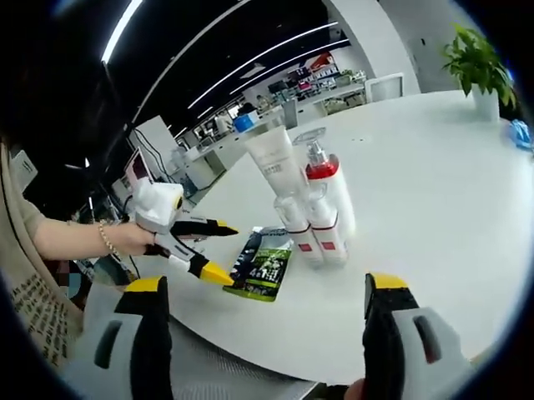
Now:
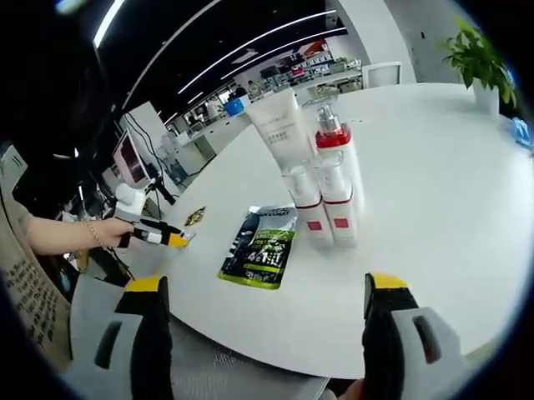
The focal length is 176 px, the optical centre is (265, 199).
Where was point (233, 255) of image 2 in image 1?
[236, 270]
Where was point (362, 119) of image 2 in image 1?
[362, 137]
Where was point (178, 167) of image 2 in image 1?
[188, 181]
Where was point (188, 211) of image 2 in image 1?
hidden
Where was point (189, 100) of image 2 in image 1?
[199, 114]
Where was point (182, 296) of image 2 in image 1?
[189, 305]
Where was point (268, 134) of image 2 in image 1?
[264, 167]
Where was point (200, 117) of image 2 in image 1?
[210, 131]
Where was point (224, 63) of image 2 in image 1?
[232, 78]
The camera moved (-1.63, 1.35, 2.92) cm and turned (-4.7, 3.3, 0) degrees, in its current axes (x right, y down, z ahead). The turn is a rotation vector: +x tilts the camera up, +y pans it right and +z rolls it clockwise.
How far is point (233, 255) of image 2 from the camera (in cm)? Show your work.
Same point in image 1: (236, 270)
Lens distortion: too large to triangulate
Depth by eye ≈ 28.1 cm
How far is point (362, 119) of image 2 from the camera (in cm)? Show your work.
Same point in image 1: (362, 137)
Lens distortion: too large to triangulate
Depth by eye ≈ 45.7 cm
